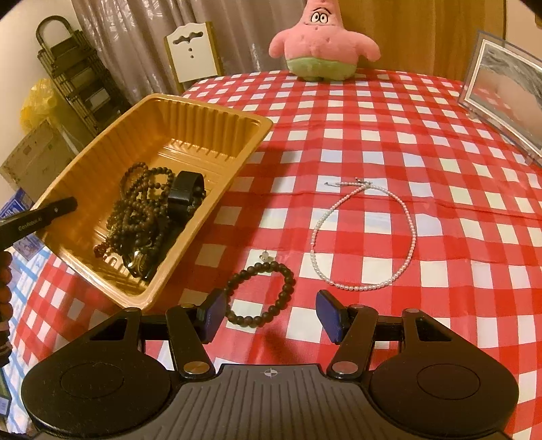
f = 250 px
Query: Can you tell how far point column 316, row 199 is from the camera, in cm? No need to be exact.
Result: 27 cm.
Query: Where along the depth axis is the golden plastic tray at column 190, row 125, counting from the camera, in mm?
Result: 339 mm, roughly.
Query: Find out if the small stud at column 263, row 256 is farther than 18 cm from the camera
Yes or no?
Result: yes
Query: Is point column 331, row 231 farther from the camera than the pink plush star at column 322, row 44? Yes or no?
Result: no
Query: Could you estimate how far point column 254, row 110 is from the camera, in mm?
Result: Approximately 443 mm.
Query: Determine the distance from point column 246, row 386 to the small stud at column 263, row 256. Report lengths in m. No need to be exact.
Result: I get 0.19 m.
